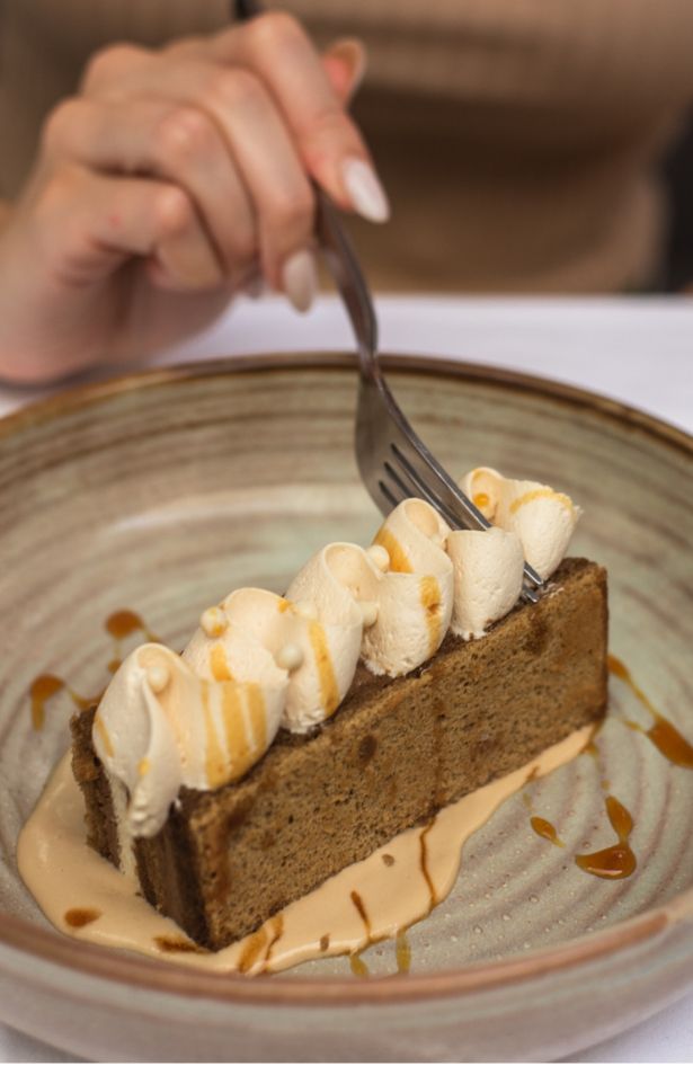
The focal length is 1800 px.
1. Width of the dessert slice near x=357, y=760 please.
It measures about 1.8 inches.
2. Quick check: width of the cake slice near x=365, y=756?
Probably around 1.7 inches.
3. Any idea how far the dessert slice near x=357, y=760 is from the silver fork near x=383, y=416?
I'd say 3.6 inches.
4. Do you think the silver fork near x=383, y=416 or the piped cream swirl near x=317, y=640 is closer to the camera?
The nearer one is the piped cream swirl.
